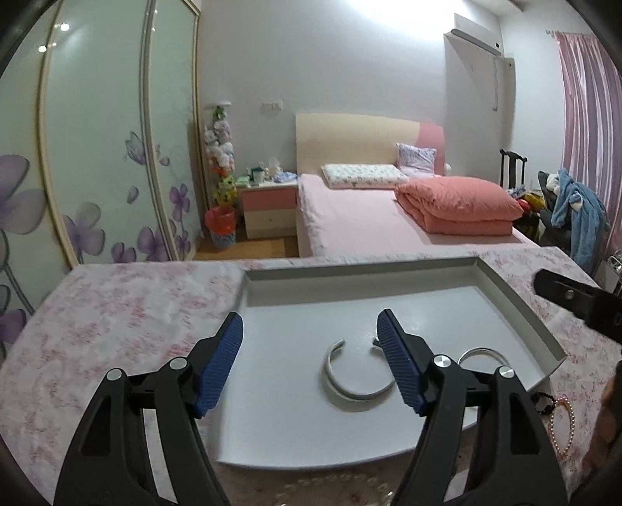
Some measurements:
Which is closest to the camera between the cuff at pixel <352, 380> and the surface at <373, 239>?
Looks like the cuff at pixel <352, 380>.
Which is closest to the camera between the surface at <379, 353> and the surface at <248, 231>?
Looks like the surface at <379, 353>.
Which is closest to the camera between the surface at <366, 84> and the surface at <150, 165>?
Looks like the surface at <150, 165>.
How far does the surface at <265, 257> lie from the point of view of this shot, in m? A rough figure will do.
The depth is 1.7 meters.
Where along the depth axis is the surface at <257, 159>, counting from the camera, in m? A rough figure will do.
The camera is 2.0 meters from the surface at <257, 159>.
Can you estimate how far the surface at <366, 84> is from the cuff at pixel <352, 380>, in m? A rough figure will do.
That's roughly 2.3 meters.
